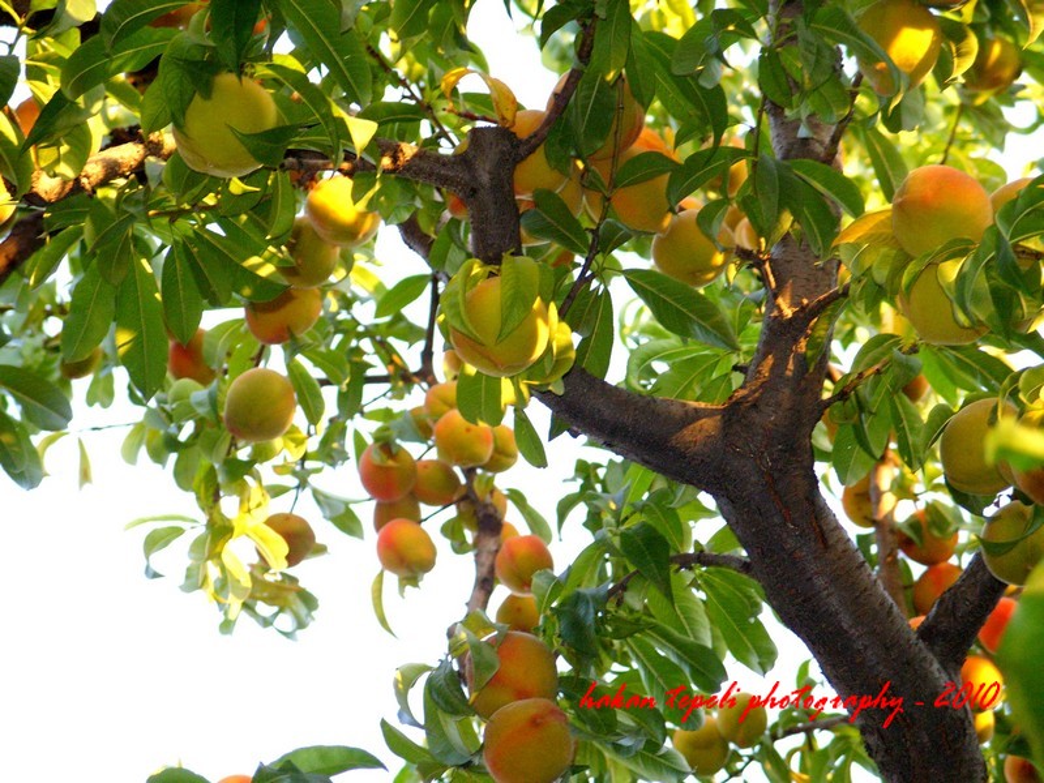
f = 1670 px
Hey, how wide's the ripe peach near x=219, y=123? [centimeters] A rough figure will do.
7 cm
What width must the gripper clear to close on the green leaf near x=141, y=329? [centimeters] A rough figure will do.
4 cm
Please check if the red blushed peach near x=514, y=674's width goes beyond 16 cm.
No
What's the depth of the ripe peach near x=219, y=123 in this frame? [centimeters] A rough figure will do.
112 cm
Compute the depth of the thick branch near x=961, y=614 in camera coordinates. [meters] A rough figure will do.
1.29 m
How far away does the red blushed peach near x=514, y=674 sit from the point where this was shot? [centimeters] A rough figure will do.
129 cm
